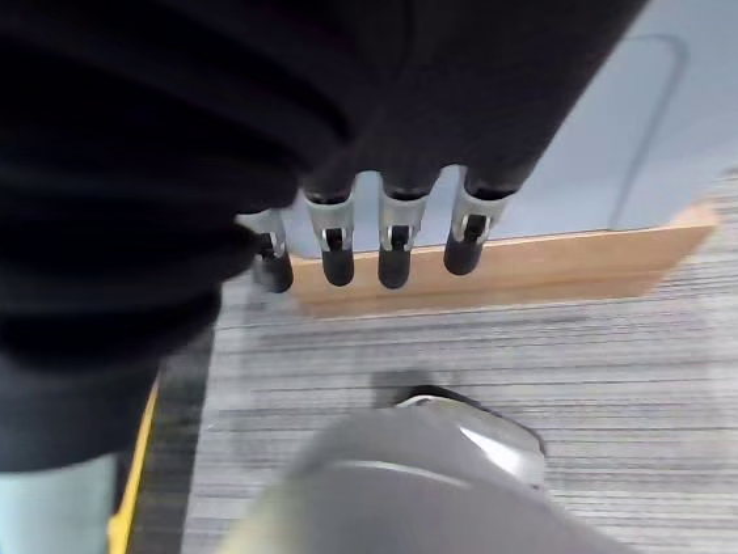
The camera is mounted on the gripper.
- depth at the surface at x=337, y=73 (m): 0.068
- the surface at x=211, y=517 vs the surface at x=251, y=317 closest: surface at x=211, y=517
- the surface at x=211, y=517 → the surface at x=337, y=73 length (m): 0.642
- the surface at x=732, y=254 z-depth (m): 0.627
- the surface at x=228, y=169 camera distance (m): 0.067
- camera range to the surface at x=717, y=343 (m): 0.580
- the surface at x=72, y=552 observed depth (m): 0.134
